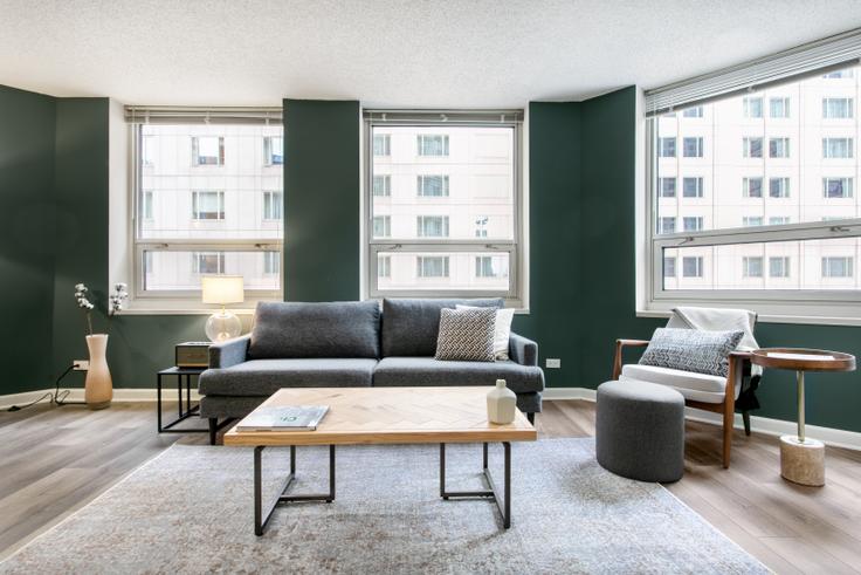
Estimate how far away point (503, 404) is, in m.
1.697
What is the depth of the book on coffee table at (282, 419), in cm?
172.1
